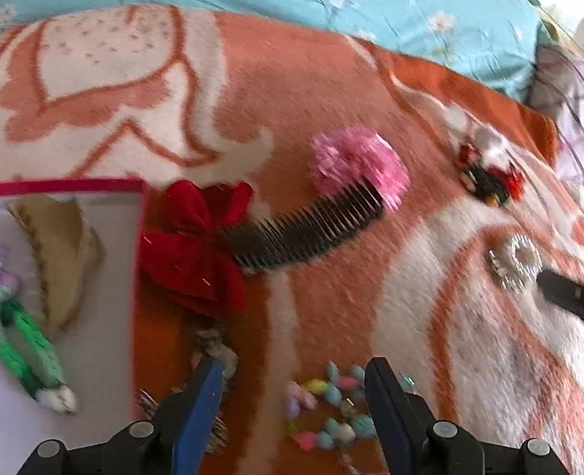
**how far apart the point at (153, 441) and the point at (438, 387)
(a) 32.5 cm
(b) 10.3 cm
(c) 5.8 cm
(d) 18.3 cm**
d

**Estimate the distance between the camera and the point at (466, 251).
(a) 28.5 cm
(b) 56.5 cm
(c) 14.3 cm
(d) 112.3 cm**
a

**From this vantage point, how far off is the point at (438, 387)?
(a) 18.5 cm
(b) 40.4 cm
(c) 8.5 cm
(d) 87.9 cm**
a

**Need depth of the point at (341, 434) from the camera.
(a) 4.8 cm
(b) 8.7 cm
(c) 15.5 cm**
c

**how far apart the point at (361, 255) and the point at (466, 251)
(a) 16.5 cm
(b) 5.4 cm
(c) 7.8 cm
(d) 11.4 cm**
d

